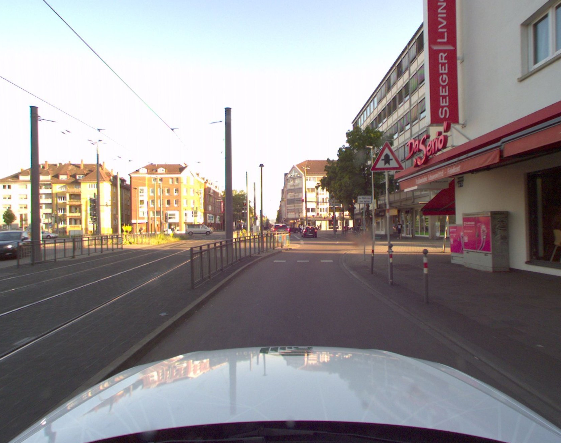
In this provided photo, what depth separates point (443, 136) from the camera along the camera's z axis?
30.5 ft

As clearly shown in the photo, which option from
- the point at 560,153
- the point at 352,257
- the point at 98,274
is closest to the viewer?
the point at 560,153

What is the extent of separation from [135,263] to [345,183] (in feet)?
73.3

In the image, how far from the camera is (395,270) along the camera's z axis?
34.1 feet

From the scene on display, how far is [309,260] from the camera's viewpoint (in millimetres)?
14270

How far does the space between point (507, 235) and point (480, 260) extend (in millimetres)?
1025

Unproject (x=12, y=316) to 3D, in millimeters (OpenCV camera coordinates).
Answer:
(-4543, 1582, 5526)

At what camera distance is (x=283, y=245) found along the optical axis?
20139 mm

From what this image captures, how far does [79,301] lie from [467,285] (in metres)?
8.50

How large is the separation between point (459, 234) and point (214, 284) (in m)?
8.42

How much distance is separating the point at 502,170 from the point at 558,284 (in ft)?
11.9

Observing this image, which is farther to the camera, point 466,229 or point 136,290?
point 466,229

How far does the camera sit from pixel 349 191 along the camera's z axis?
32.1m

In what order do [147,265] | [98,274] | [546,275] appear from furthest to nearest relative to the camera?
[147,265] > [98,274] > [546,275]

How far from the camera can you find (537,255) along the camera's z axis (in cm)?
841

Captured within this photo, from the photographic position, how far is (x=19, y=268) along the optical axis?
39.4 ft

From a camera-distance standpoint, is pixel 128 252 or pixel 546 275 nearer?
pixel 546 275

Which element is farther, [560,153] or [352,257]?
[352,257]

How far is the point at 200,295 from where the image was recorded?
6.72 metres

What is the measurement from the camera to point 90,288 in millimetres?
7987

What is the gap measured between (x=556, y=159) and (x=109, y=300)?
10.5 meters

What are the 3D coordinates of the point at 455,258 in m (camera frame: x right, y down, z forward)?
(6.23, 1.30, 11.51)

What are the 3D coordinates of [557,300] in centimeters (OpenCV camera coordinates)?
(508, 143, 593)
